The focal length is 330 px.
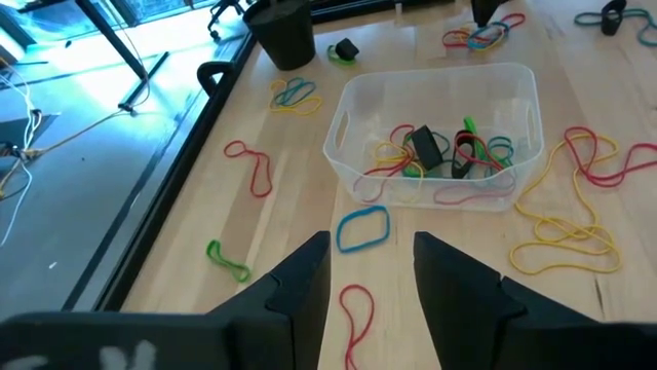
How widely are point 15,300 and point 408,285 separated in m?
2.205

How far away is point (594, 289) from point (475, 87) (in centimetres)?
23.0

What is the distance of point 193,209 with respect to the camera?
1.473 feet

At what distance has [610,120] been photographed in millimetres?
359

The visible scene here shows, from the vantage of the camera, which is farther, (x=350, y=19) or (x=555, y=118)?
(x=350, y=19)

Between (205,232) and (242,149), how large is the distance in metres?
0.142

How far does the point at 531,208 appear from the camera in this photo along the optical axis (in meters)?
0.323

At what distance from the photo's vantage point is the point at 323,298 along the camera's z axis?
0.089 metres

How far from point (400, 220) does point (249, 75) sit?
0.438 metres

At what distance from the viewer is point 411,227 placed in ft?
1.134

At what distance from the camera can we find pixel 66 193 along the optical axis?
2.123 meters

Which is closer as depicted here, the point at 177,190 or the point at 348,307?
the point at 348,307

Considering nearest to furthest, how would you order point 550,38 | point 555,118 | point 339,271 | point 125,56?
point 339,271 < point 555,118 < point 550,38 < point 125,56

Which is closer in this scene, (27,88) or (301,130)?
(301,130)

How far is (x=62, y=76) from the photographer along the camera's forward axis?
132.96 inches

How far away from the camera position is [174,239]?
42.4 centimetres

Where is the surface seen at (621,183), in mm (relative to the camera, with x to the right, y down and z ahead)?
(277, -5, 314)

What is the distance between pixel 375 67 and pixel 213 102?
0.285m

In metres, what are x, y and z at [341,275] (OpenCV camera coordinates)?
(0.010, 0.087, 0.334)

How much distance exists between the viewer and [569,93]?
1.308 feet

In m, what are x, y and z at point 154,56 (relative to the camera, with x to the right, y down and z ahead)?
(-1.700, -1.273, 3.166)

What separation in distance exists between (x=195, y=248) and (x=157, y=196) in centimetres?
11.2

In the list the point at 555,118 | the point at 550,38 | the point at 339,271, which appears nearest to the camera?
the point at 339,271
